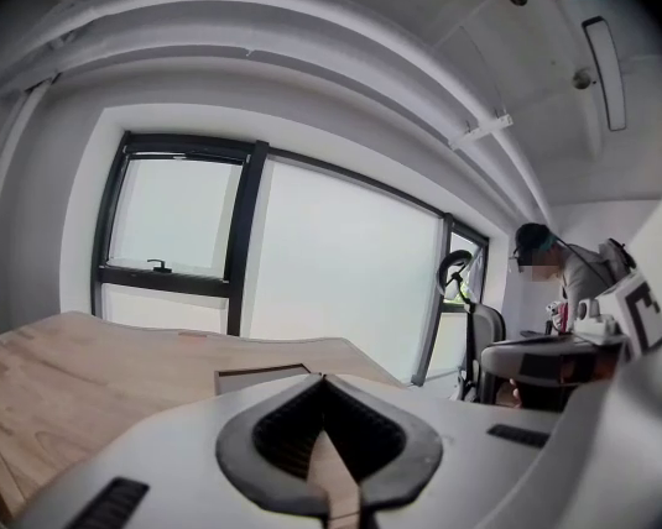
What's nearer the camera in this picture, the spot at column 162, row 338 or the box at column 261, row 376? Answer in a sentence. I'd say the box at column 261, row 376.
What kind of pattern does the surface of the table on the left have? Light wood grain
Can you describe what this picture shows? A wide-angle view from a gripper shows a wooden table beside dark-framed windows, with an office chair and a person in a cap leaning forward on the right.
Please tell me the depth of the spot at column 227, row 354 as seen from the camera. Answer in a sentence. The spot at column 227, row 354 sits about 52.9 cm away.
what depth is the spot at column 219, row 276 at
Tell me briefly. Around 99.9 cm.
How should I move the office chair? Hold its backrest and push gently
